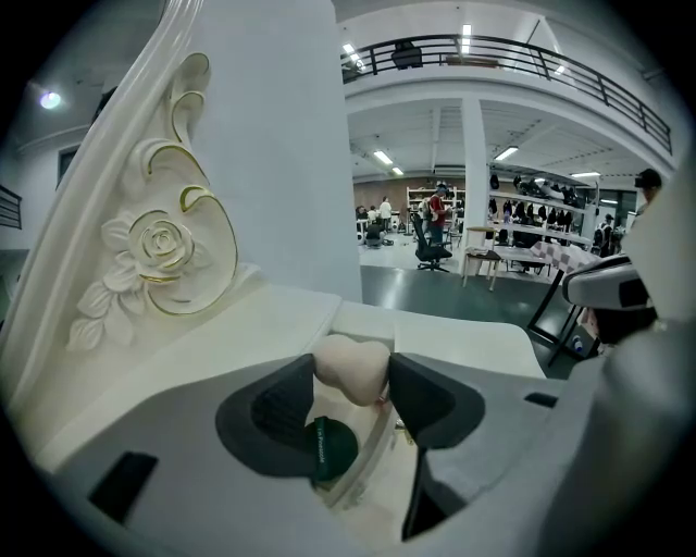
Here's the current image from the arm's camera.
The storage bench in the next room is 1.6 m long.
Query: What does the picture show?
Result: A gripper holds a soft beige object over an open drawer of ornate white furniture, with a large two-level workspace in the background.
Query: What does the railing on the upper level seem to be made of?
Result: Dark metal
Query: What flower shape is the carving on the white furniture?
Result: A rose
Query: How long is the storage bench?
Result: The storage bench is 1.6 m long.
Query: what depth is the surface at x=382, y=258 at
Answer in centimetres.
Result: Estimated at 328.9 cm.
Query: Camera-wise, the surface at x=360, y=295 or the surface at x=236, y=345, which is closer?
Result: It's the surface at x=236, y=345.
Query: How much extra distance from the camera does the surface at x=218, y=225 have compared with the beige heart-shaped makeup sponge seen at x=350, y=368? Answer in centimetres.
Result: Approximately 6.4 cm.
Query: What's the range from the camera to the surface at x=289, y=351? Answer in centimetres.
Result: Approximately 12.2 cm.
